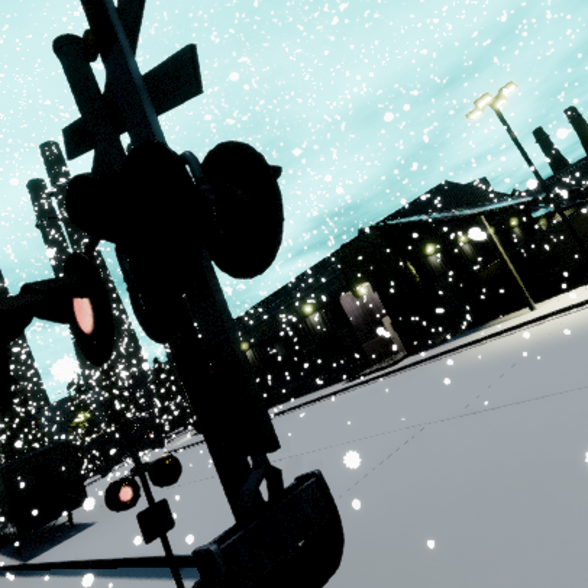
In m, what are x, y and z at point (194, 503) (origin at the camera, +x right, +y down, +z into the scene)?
(-3.02, 6.24, 14.61)

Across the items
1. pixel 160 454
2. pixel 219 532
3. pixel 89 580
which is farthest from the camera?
pixel 160 454

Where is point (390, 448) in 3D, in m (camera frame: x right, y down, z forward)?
(2.10, 3.32, 10.58)

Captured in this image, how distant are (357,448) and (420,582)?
6.99m

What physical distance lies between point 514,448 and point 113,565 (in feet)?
34.6

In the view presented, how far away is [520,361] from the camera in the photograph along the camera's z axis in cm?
1461

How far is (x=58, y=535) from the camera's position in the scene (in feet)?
71.7

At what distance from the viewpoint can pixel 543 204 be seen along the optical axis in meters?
63.5

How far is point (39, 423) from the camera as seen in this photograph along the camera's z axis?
7634 centimetres

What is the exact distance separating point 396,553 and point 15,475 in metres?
18.4

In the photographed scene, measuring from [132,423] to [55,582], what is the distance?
194 ft

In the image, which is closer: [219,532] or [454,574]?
[454,574]

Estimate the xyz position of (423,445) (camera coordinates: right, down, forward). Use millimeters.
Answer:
(2590, 2981, 9712)

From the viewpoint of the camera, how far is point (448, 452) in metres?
8.61

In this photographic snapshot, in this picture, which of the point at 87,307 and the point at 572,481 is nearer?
the point at 87,307

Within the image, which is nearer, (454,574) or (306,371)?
(454,574)

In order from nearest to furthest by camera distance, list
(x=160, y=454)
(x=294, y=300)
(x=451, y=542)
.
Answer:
1. (x=451, y=542)
2. (x=294, y=300)
3. (x=160, y=454)

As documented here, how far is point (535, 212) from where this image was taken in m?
51.5

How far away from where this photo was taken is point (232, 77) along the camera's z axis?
7.92 meters

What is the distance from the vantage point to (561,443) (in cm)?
681

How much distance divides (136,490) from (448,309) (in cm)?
2612

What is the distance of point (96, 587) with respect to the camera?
1242cm

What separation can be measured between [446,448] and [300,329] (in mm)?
25907
